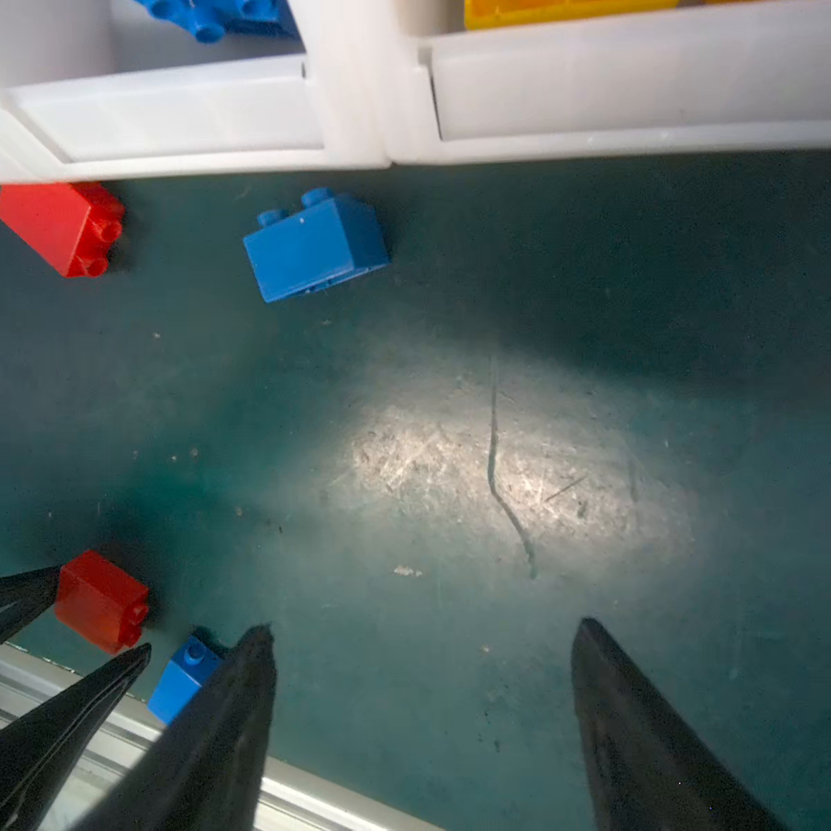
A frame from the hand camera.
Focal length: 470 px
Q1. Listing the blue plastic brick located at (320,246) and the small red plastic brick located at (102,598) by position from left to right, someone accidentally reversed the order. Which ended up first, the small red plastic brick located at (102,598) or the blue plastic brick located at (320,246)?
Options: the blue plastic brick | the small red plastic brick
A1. the blue plastic brick

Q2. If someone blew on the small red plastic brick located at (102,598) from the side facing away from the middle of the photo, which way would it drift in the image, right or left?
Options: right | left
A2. right

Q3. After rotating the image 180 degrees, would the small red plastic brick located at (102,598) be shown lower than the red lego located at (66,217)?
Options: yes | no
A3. no

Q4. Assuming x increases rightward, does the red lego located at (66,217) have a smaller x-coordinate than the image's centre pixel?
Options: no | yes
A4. yes

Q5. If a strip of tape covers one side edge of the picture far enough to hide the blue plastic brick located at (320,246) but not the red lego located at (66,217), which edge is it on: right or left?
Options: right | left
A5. right

